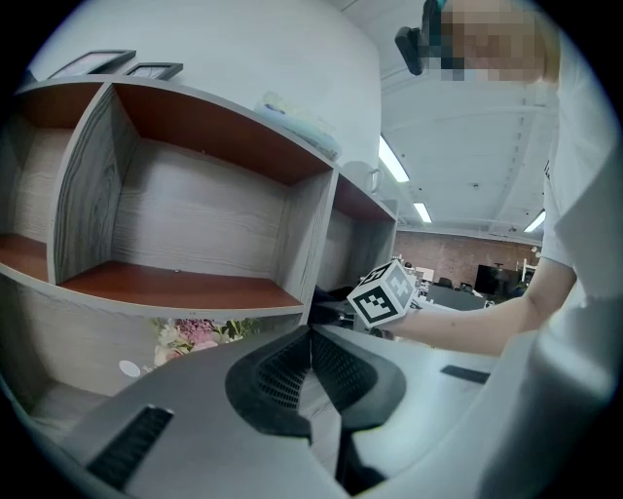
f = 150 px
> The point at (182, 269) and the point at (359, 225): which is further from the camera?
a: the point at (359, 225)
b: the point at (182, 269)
a
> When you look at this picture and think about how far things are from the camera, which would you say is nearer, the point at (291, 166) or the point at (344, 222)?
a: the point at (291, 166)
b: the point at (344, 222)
a
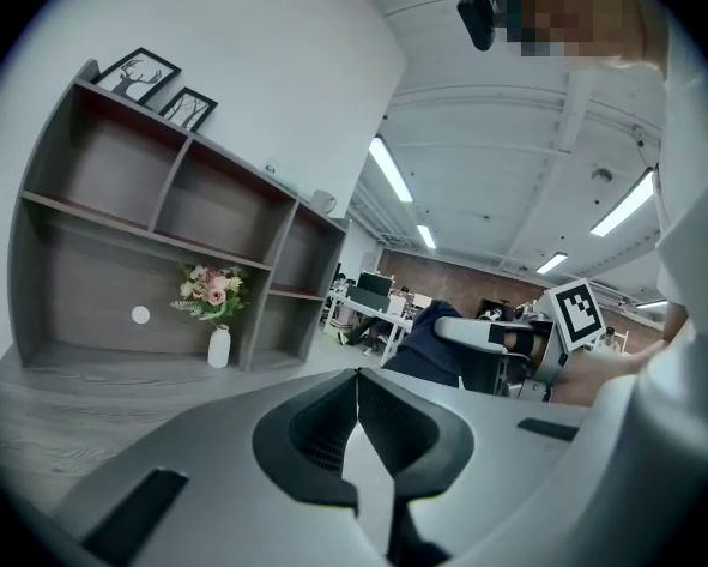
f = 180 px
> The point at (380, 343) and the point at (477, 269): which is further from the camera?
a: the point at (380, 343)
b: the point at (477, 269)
b
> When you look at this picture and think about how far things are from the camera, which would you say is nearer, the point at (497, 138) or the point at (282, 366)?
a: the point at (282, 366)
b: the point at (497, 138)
a
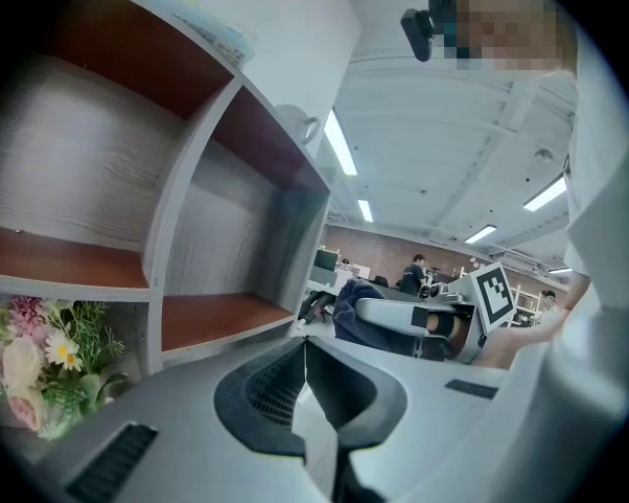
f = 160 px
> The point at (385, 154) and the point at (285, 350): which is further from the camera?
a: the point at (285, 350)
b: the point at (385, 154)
b
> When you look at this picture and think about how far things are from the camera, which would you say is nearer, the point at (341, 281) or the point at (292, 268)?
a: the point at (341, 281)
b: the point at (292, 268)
b
